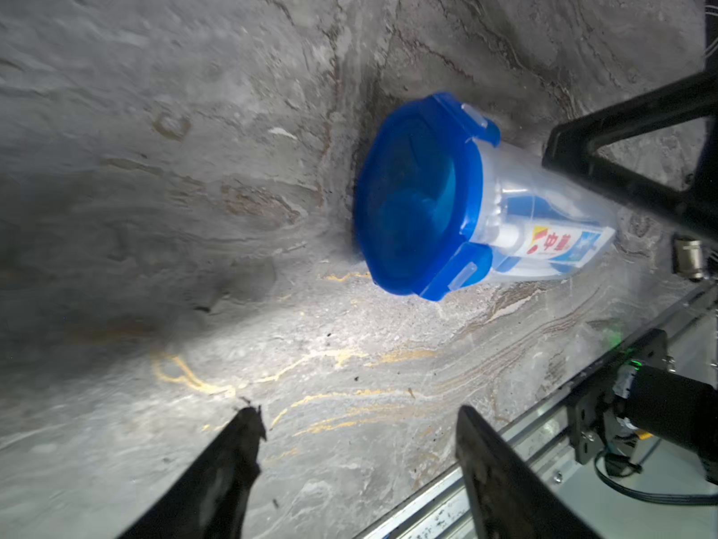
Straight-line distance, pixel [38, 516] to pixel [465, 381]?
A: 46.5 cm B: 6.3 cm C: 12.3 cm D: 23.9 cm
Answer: D
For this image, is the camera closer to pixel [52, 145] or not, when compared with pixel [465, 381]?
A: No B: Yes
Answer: B
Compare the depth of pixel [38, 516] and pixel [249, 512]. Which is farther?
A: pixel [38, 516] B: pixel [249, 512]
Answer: B
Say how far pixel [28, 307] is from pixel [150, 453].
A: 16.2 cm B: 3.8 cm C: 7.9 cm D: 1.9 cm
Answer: C
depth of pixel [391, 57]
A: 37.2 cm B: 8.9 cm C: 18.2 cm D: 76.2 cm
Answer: C
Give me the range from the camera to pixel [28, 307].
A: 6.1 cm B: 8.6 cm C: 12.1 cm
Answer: C
